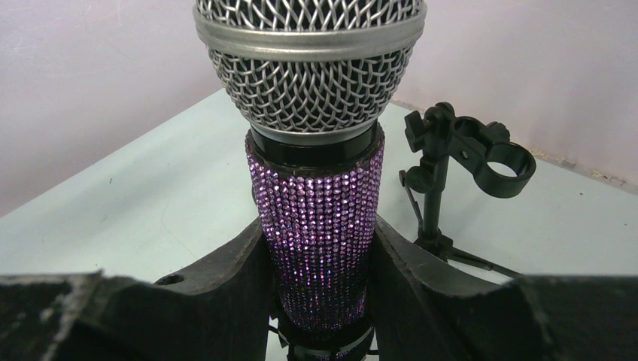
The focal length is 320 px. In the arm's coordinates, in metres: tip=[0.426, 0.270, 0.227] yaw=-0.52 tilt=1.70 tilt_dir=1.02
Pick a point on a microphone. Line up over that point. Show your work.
Microphone: at (308, 56)
Going straight down, the gripper lands: below the picture
Offset right in the picture ≈ 0.015 m
Offset up in the picture ≈ -0.034 m (measured parallel to the ground, though from here the point appears above the landing spot)
Picture right, in the arm's axes = (cos(yaw), sin(yaw)) = (cos(-0.52), sin(-0.52)) = (0.868, -0.497)
Picture up, in the arm's axes = (-sin(yaw), cos(yaw)) = (0.497, 0.868)
Move = offset right × picture right + offset up × picture up = 0.015 × (0.868, -0.497) + (-0.034) × (0.497, 0.868) = (-0.004, -0.037) m
Target = tip + move = (0.426, 0.270) + (-0.004, -0.037) = (0.422, 0.233) m
Distance to move = √((-0.004)² + (-0.037)²) = 0.037 m
Lined up before the move (within 0.02 m)? 0.037 ≥ 0.02, so no
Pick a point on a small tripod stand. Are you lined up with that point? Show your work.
Small tripod stand: at (442, 134)
Going straight down, the gripper lands: below the picture
Offset right in the picture ≈ 0.077 m
Offset up in the picture ≈ 0.080 m
Picture right, in the arm's axes = (cos(yaw), sin(yaw)) = (cos(-0.52), sin(-0.52)) = (0.868, -0.497)
Picture up, in the arm's axes = (-sin(yaw), cos(yaw)) = (0.497, 0.868)
Move = offset right × picture right + offset up × picture up = 0.077 × (0.868, -0.497) + 0.080 × (0.497, 0.868) = (0.107, 0.031) m
Target = tip + move = (0.426, 0.270) + (0.107, 0.031) = (0.533, 0.301) m
Distance to move = √(0.107² + 0.031²) = 0.111 m
Lined up (within 0.02 m)? 0.111 ≥ 0.02, so no
